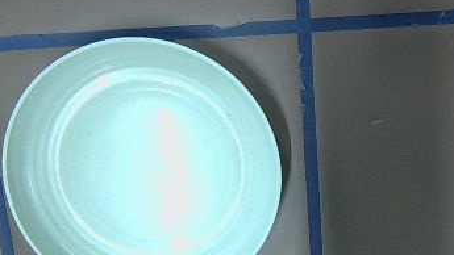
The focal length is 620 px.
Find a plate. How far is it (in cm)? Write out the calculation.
Location: (142, 170)
Opposite edges: (3, 170), (280, 170)
Size in pixels = 280 - 3 = 277 px
Physical size ≈ 19.9 cm
Distance = focal length · physical size / size in pixels = 620 · 19.9 / 277 = 44.5 cm
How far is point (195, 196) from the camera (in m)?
0.461
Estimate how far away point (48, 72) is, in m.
0.425
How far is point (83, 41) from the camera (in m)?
0.439
